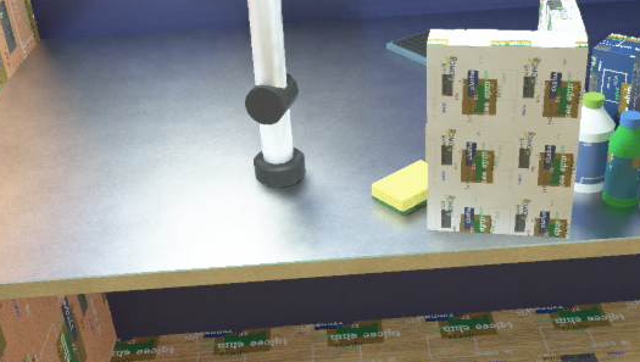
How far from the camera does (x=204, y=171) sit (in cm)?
138.4

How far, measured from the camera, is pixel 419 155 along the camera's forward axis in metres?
1.379

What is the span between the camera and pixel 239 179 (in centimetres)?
135.0

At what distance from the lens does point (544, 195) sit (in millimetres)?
1113

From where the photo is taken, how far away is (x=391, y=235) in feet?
3.862

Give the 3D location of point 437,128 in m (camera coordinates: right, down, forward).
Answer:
(0.158, -0.071, 1.097)

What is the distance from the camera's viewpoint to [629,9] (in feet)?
6.342

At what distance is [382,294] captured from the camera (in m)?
2.427

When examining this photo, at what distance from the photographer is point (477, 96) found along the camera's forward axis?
3.482ft

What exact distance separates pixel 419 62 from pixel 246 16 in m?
0.495

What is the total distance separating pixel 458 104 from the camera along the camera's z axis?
1072 millimetres

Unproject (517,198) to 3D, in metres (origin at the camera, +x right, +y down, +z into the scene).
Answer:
(0.274, 0.024, 1.124)

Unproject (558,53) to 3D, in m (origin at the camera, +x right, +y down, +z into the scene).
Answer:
(0.297, -0.159, 1.008)

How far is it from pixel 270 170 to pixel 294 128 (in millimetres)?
213

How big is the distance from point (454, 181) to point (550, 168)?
131 mm
